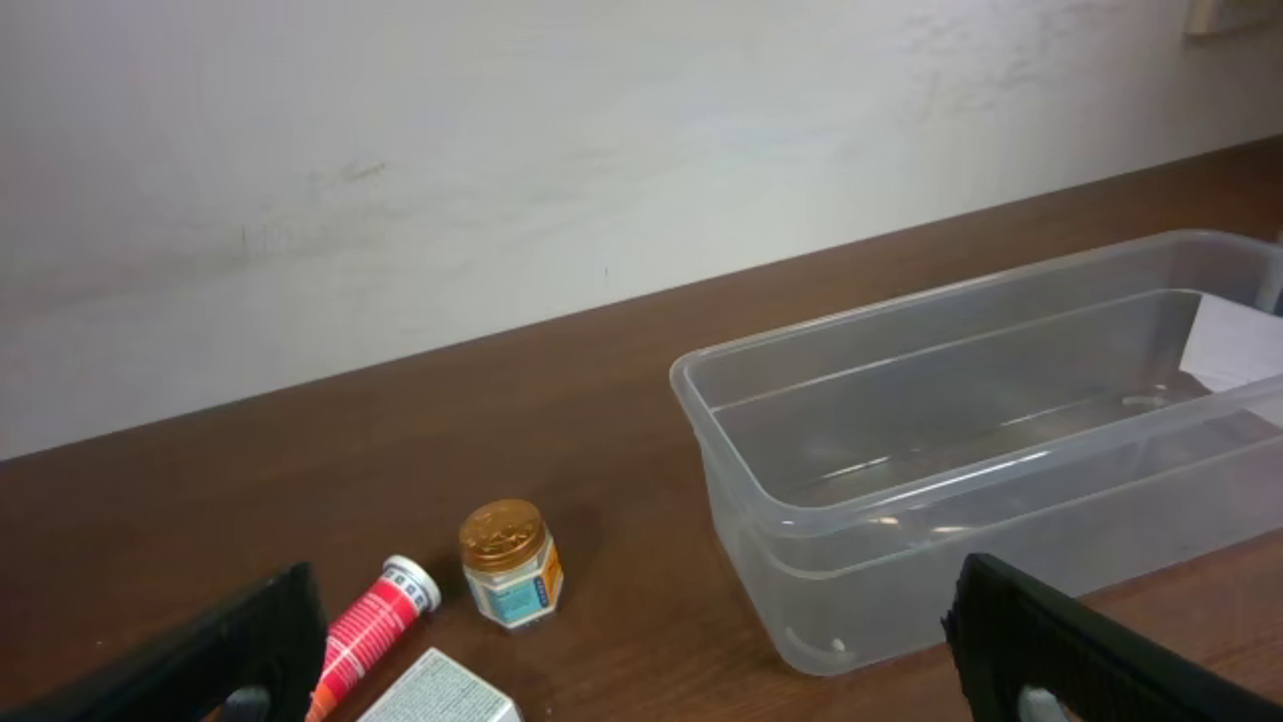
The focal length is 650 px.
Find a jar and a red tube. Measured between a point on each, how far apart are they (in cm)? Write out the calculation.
Jar: pixel (506, 540), depth ≈ 29.5 cm
Red tube: pixel (403, 594), depth ≈ 30.8 cm
Offset across the image ≈ 6.0 cm
Depth offset = 30.8 - 29.5 = 1.3 cm
Total distance = sqrt(offset across the image^2 + depth offset^2) = sqrt(6.0^2 + 1.3^2) = 6.1 cm
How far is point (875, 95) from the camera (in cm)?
64.1
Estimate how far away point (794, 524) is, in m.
0.224
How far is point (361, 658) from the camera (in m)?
0.286
